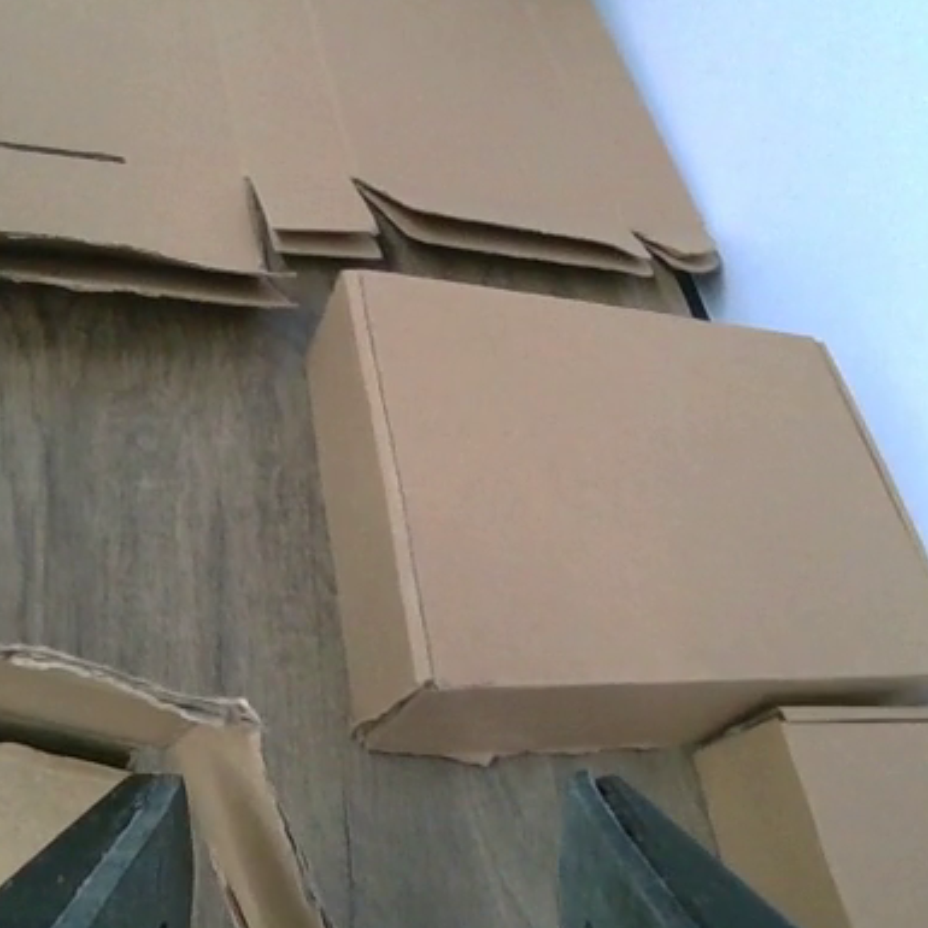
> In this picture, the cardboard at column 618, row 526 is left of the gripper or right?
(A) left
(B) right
B
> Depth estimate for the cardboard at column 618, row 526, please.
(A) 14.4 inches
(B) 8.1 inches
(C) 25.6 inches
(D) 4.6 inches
A
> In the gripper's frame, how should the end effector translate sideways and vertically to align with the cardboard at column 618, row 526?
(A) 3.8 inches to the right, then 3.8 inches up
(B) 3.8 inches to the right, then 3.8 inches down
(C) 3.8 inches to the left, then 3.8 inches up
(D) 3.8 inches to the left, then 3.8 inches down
B
